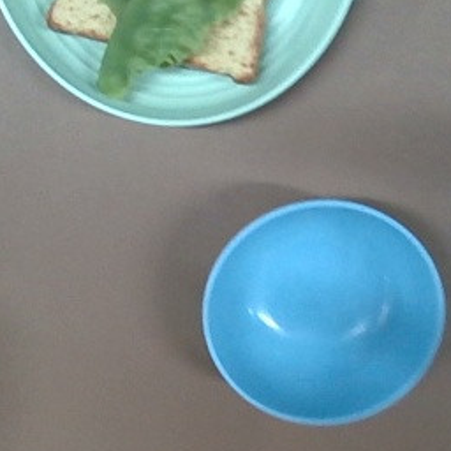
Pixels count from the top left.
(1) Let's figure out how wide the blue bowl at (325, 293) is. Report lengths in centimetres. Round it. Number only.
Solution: 13
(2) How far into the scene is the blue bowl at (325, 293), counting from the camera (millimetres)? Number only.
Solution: 434
